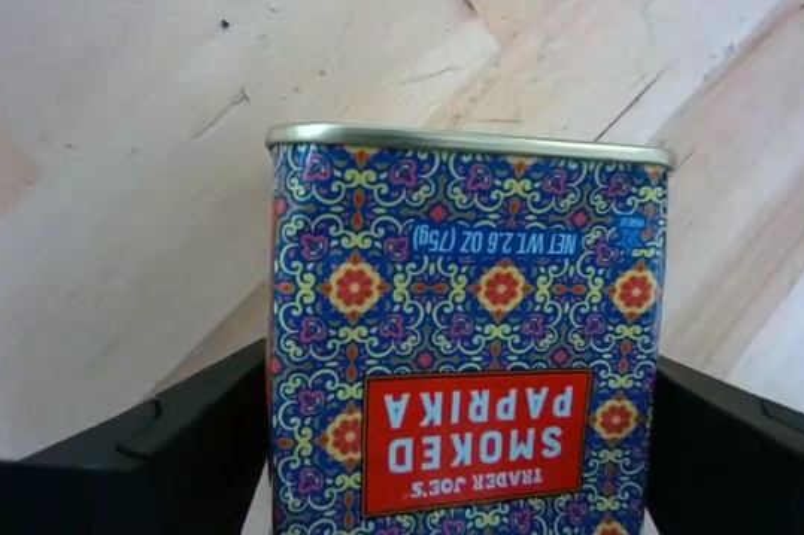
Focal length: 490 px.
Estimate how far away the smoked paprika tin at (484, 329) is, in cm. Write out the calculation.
Actual size ≈ 5.9 cm
Opposite edges: (270, 329), (658, 329)
Size in pixels = 658 - 270 = 388 px
Distance from the camera = focal length × actual size / size in pixels = 490 × 5.9 / 388 = 7.5 cm
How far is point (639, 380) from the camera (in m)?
0.08
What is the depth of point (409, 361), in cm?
6.8
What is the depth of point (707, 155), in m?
0.13
